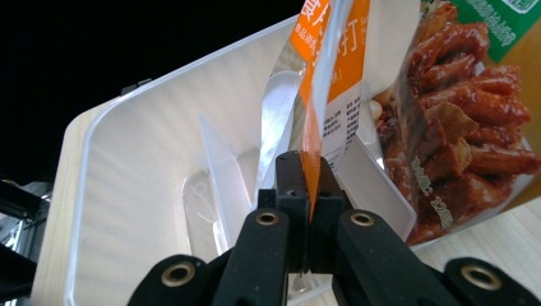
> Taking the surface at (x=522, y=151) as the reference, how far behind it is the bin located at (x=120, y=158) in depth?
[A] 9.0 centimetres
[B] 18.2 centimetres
[A] 9.0 centimetres
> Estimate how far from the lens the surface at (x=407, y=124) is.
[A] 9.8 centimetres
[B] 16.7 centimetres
[B] 16.7 centimetres
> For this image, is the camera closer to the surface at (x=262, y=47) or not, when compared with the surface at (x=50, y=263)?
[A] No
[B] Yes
[B] Yes
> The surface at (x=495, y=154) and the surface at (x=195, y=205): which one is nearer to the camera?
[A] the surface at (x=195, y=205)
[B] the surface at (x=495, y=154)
[B] the surface at (x=495, y=154)
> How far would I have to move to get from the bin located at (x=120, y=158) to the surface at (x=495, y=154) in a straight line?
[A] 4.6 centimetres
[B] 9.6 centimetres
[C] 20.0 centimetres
[C] 20.0 centimetres
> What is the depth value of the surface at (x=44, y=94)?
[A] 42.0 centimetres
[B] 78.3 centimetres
[B] 78.3 centimetres
